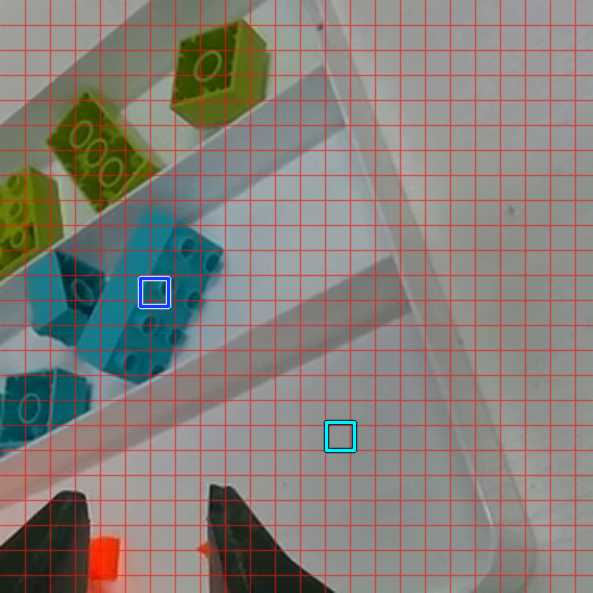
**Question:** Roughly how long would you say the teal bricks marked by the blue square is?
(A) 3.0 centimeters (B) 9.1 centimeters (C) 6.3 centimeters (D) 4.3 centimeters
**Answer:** (C)

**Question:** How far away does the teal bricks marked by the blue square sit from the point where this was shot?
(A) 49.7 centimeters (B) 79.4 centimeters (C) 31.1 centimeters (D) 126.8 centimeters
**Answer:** (C)

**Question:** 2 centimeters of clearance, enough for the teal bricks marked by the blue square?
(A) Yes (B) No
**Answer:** (B)

